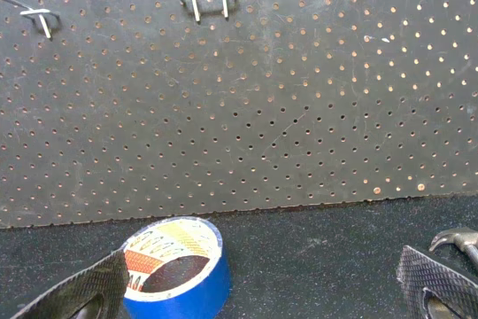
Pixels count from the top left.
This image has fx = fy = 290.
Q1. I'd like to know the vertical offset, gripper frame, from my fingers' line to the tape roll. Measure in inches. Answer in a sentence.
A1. Shift 6.2 in down to line up.

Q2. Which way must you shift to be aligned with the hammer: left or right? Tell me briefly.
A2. Looks like right.

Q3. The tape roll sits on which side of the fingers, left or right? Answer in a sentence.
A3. The answer is left.

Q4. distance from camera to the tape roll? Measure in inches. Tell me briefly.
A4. Somewhere near 11.1 in.

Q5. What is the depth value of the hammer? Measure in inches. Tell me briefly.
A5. Close to 10.6 in.

